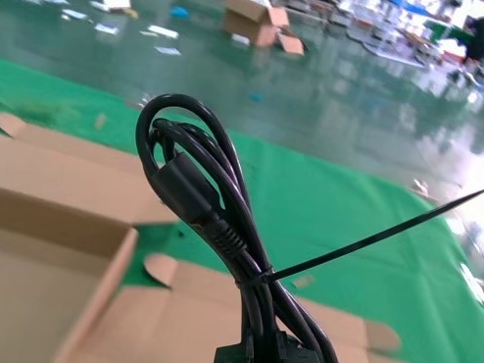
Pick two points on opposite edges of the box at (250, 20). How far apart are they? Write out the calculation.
Real size ~ 58.0 cm
Edges: (225, 12), (277, 29)
Apparent size = sqrt((277 - 225)**2 + (29 - 12)**2) = 55 px
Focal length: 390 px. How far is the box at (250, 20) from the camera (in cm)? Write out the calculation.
Distance from the camera = focal length * real size / apparent size = 390 * 58.0 / 55 = 411.3 cm
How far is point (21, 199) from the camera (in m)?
0.41
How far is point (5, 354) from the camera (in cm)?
32.2
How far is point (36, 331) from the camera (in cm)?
34.7
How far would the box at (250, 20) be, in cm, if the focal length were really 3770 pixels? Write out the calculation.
Distance from the camera = focal length * real size / apparent size = 3770 * 58.0 / 55 = 3975.6 cm
